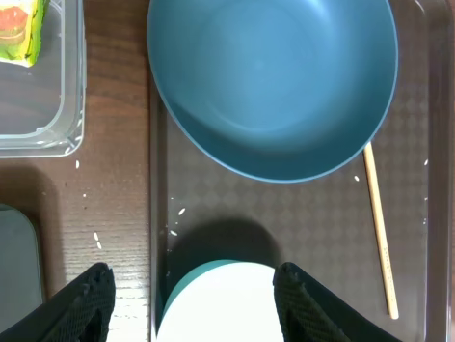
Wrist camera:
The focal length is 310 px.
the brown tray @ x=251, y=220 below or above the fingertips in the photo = Above.
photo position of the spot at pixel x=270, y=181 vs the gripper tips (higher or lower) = Higher.
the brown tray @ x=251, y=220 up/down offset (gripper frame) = Down 90 millimeters.
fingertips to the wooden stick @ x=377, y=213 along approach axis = 183 millimeters.
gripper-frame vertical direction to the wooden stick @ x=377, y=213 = Down.
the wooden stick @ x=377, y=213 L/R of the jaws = Right.
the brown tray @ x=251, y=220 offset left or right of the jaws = Right 53 millimeters.
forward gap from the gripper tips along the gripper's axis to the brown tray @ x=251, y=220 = 157 millimeters.
